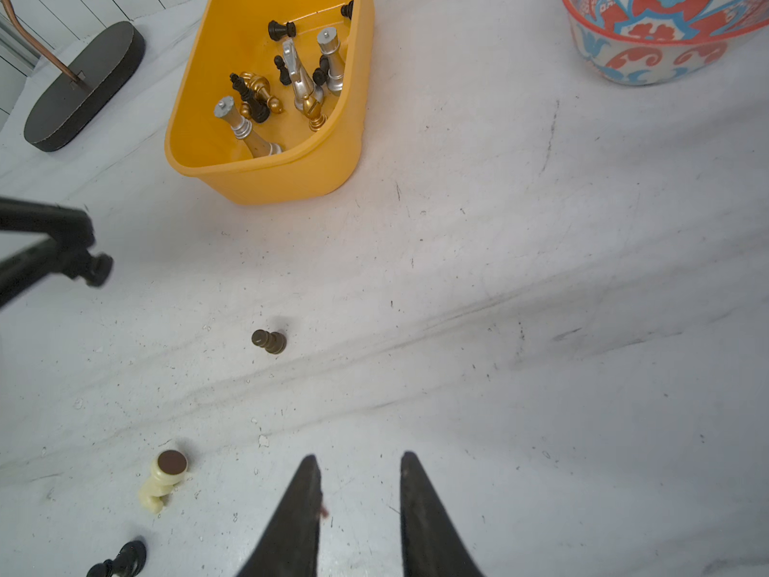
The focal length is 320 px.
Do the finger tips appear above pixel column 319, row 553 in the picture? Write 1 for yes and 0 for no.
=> 1
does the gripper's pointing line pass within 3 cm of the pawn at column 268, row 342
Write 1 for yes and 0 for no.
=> 0
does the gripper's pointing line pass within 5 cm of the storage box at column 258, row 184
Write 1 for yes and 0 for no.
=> 0
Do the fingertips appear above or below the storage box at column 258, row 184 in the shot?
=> Below
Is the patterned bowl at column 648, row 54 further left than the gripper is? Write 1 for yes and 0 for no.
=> 0
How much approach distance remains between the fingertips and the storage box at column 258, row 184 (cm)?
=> 19.4 cm
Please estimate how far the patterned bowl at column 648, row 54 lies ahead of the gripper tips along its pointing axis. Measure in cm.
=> 15.2 cm
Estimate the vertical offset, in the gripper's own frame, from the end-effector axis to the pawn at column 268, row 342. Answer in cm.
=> Down 4.7 cm
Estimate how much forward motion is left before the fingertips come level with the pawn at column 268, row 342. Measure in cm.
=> 12.7 cm
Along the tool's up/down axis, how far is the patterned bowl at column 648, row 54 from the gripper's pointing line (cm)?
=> Up 11.6 cm
